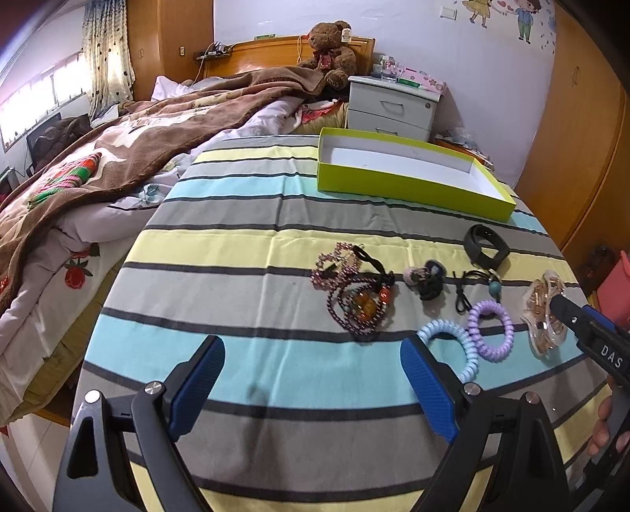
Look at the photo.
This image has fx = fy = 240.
Not the pixel distance, the real one: how far is point (432, 176) from the empty lime-green box near (402, 189)? Report lengths in inches.
Answer:
4.4 inches
Please tell me the depth of the empty lime-green box near (402, 189) as seen from the camera. Report lengths in inches.
Answer:
9.5 inches
Determine whether point (233, 204) or point (432, 176) is closer to the camera.
Answer:
Point (233, 204)
Say the depth of point (405, 116). Report lengths in inches.
Answer:
31.6 inches
Point (328, 419) and point (114, 199): which is further from the camera?
Answer:
Point (114, 199)
Along the viewing direction, how far away is point (162, 174)? Report lengths in inches.
Answer:
16.1 inches
Estimate the true distance between point (216, 446) and point (405, 116). Report lengths in inches.
Answer:
43.8 inches
